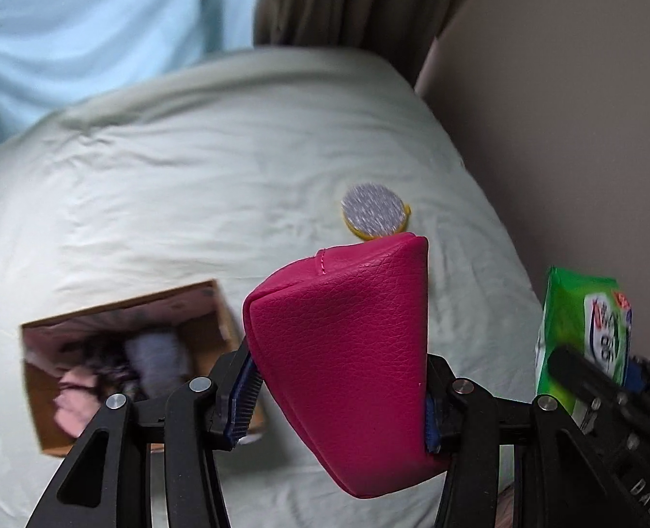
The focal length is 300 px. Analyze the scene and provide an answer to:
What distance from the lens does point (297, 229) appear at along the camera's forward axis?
49.6cm

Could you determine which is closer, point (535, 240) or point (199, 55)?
point (535, 240)

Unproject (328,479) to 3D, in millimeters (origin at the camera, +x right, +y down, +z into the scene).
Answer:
(3, 290, 324)

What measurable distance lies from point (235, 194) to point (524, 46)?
28.22 inches

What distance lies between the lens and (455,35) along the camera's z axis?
58.2 centimetres

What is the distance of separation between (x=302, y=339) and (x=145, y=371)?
1.028ft

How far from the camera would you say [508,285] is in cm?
51.1

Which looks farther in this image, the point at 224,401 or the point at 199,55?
the point at 199,55

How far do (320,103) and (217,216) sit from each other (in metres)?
0.368

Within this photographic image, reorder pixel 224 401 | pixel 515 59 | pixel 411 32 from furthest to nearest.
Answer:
pixel 411 32 > pixel 515 59 > pixel 224 401

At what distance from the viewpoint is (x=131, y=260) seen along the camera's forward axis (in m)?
0.413

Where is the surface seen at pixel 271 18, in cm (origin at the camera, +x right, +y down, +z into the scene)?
(-13.5, -60.0, 53.9)

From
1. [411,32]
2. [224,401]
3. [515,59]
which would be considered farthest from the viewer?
[411,32]

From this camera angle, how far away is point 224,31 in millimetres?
643

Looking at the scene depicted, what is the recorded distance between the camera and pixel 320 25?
1.920ft

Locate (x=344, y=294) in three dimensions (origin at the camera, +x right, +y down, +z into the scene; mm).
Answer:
(5, 9, 85)

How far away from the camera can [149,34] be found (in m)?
0.552

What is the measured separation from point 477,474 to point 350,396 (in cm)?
4.9

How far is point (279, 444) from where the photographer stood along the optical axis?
1.113 ft

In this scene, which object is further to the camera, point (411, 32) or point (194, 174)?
point (411, 32)

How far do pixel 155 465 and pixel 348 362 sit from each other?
395 mm

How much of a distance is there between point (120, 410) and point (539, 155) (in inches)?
29.47

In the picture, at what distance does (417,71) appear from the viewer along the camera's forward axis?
2.445 feet
